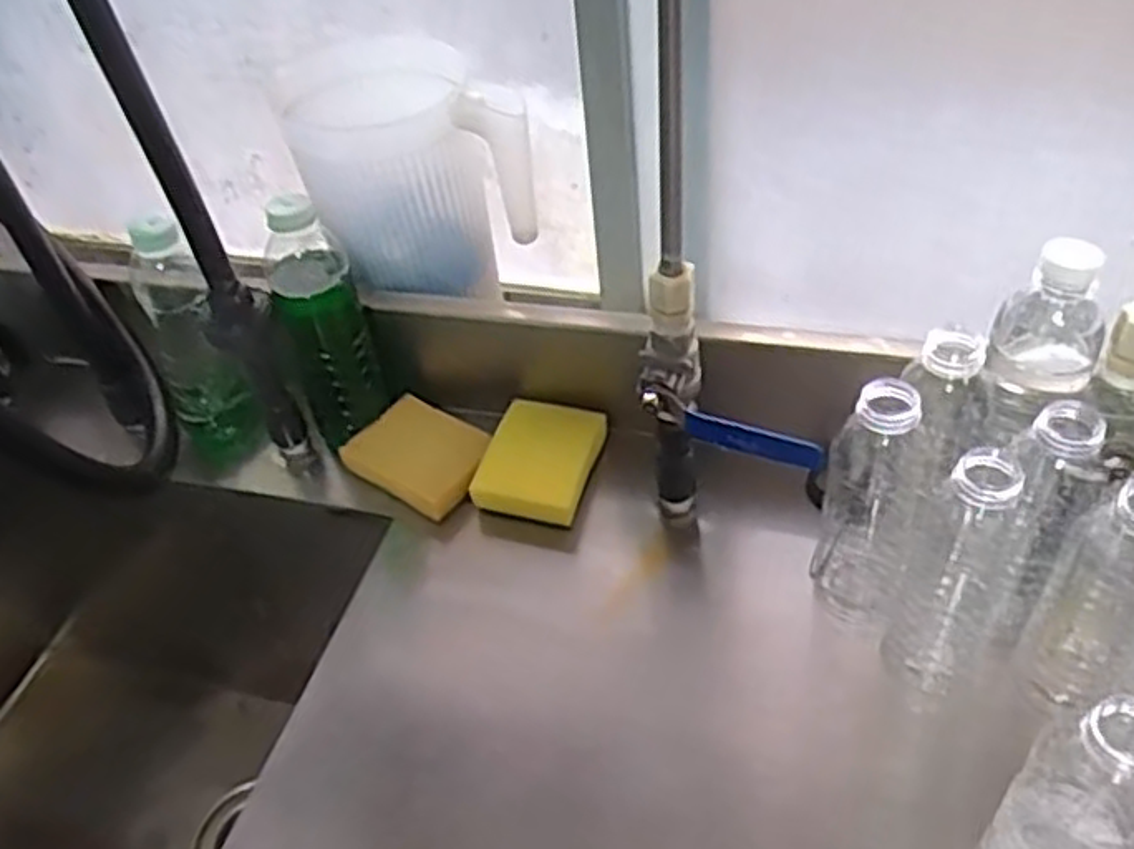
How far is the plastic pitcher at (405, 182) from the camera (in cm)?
75.4
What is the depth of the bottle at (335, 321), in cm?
72.9
